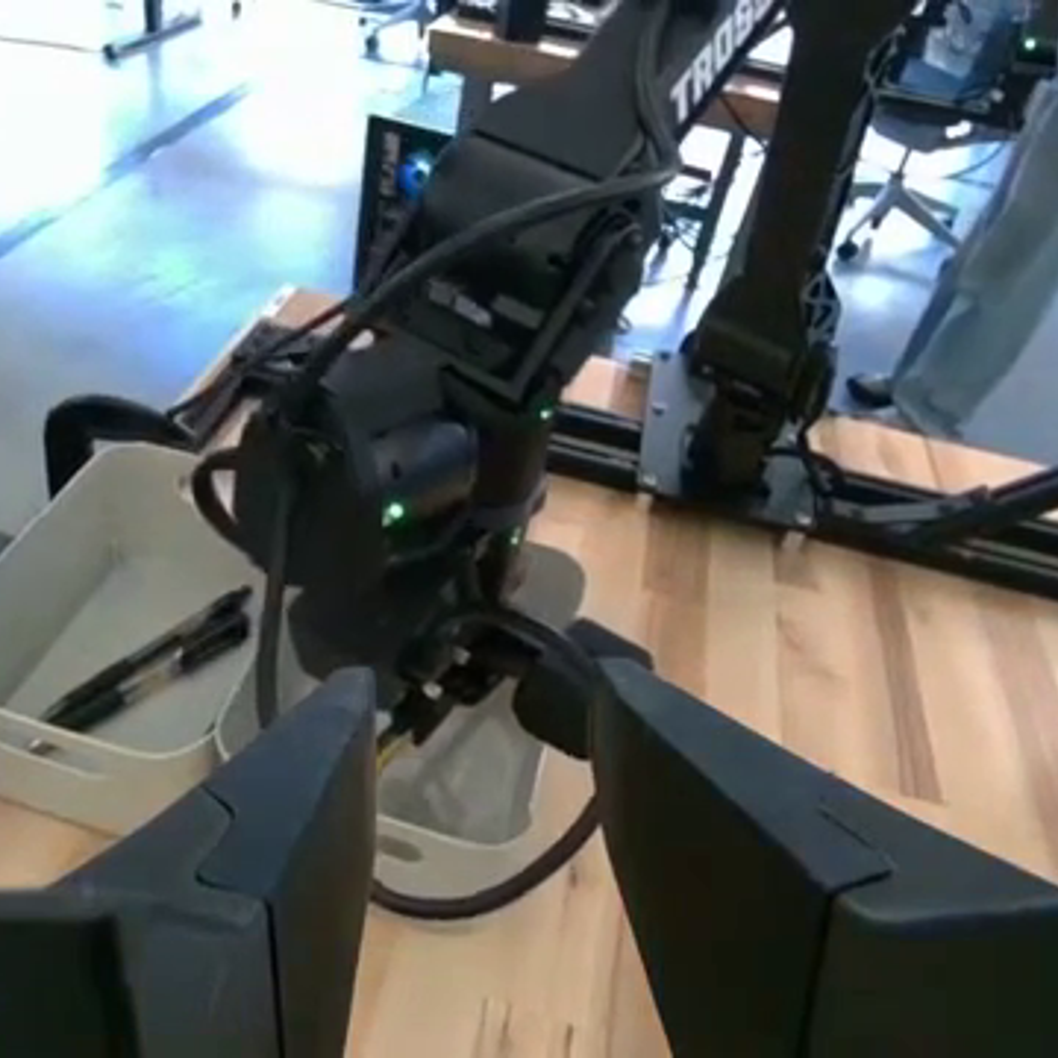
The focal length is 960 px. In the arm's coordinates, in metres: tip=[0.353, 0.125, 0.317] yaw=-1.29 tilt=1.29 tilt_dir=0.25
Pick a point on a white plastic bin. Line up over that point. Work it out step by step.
White plastic bin: pixel (45, 662)
Going straight down, the gripper lands: below the picture
Gap right in the picture ≈ -0.166 m
Gap up in the picture ≈ 0.294 m
Picture right, in the arm's axes = (cos(yaw), sin(yaw)) = (cos(-1.29), sin(-1.29)) = (0.277, -0.961)
Picture up, in the arm's axes = (-sin(yaw), cos(yaw)) = (0.961, 0.277)
Move = gap right × picture right + gap up × picture up = -0.166 × (0.277, -0.961) + 0.294 × (0.961, 0.277) = (0.237, 0.241) m
New position = tip + move = (0.353, 0.125) + (0.237, 0.241) = (0.590, 0.366) m
Length of the move = √(0.237² + 0.241²) = 0.338 m
Already lined up (within 0.02 m)? 0.338 ≥ 0.02, so no
